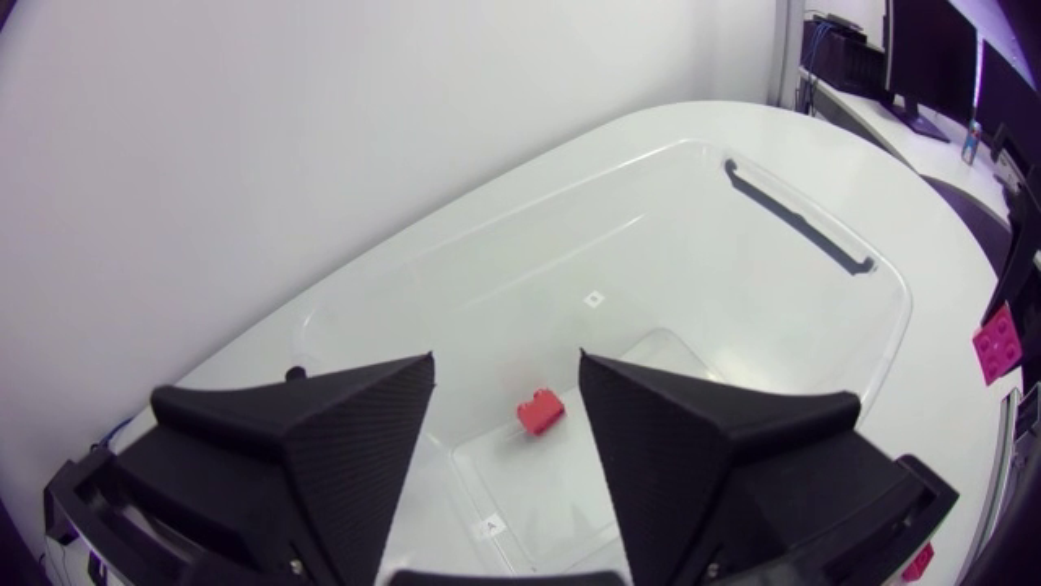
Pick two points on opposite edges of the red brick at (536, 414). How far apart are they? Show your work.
Actual span ≈ 3.1 cm
Endpoints: (523, 426), (555, 397)
Span in pixels = √((555 - 523)² + (426 - 397)²) = 43 px
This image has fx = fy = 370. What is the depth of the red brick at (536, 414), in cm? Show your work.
Distance = focal length · actual span / span in pixels = 370 · 3.1 / 43 = 26.7 cm
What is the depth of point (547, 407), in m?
0.26
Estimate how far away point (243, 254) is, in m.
0.37
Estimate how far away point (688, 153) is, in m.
0.22
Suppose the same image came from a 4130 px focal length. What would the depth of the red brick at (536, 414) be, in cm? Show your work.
Distance = focal length · actual span / span in pixels = 4130 · 3.1 / 43 = 297.7 cm
